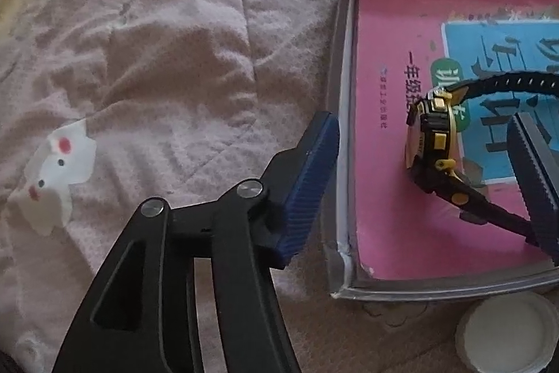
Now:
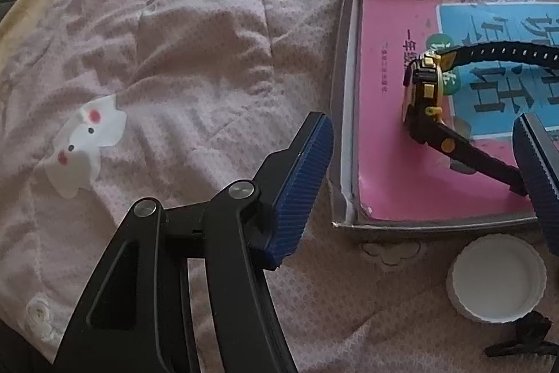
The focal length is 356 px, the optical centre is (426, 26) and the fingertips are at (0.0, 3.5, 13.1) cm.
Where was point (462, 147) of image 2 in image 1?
[476, 201]
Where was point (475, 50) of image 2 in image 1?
[488, 82]
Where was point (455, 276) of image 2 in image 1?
[465, 331]
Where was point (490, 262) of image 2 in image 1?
[503, 314]
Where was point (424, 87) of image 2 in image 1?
[435, 137]
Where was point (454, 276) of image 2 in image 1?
[464, 332]
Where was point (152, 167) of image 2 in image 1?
[125, 209]
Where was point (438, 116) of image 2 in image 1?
[450, 169]
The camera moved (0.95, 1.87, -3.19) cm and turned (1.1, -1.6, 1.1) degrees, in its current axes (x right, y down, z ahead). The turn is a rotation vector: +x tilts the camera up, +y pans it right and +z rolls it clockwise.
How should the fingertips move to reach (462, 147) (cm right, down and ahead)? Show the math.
Same point in image 1: (476, 201)
Lens distortion: too large to triangulate
Depth by eye ≈ 17.2 cm
Right of the camera ≈ 1.8 cm
Down from the camera ≈ 6.1 cm
From the fingertips = (right, down, depth) − fingertips = (1.8, 6.1, 17.2) − (0.0, 3.5, 13.1) = (1.8, 2.6, 4.1) cm
Between the fingers? no
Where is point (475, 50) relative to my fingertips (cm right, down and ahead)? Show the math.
Same point in image 1: (488, 82)
Lens distortion: small
Without the rotation = (488, 82) rotated by (-1.1, 1.6, -1.1) degrees = (500, 88)
Disparity in y = 88 − 50 = 38 px
Pixels from centre = 88 − 26 = 62 px
Depth = (focal length × move down − pixels from centre × move ahead) ÷ disparity = (356 × 1.87 − 62 × (-3.19)) ÷ 38 = (665.72 − (-197.78)) ÷ 38 = 863.5 ÷ 38 = 22.7 cm
Right of the camera = (x − centre x) × depth ÷ focal length = (475 − 426) × 22.7 ÷ 356 = 3.1 cm
Down from the camera = (y − centre y) × depth ÷ focal length = (50 − 26) × 22.7 ÷ 356 = 1.5 cm
From the fingertips = (right, down, depth) − fingertips = (3.1, 1.5, 22.7) − (0.0, 3.5, 13.1) = (3.1, -2.0, 9.6) cm
Between the fingers? no
